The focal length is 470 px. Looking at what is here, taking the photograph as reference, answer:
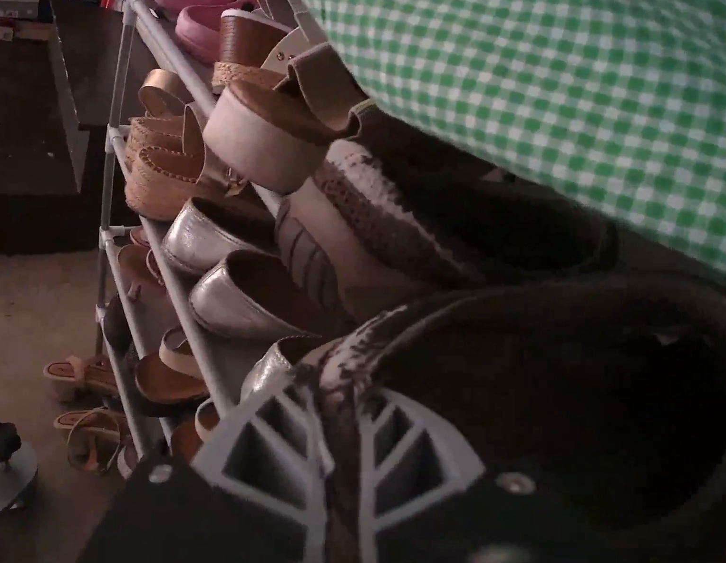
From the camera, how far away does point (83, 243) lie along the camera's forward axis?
3.497ft

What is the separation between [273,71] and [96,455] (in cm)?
71.7

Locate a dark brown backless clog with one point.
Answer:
[589,408]

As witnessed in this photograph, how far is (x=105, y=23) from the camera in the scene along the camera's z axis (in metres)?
1.390

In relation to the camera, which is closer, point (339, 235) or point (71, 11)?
point (339, 235)

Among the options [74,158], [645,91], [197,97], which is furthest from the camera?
[74,158]

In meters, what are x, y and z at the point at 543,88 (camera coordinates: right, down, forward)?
(0.048, -0.050, 0.117)

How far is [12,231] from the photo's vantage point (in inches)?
37.22

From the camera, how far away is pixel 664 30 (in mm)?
97

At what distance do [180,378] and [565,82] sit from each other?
45.1 centimetres

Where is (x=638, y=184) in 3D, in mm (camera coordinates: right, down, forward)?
(64, -22, 104)

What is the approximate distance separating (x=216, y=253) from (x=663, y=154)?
0.367 meters

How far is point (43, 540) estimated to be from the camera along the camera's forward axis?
0.611 meters

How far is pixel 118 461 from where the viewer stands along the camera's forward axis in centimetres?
73.5

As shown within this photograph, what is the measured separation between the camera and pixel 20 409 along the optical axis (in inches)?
29.11

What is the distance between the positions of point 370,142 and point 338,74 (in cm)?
6.1

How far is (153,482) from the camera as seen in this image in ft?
0.248

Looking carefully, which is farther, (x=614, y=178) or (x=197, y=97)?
(x=197, y=97)
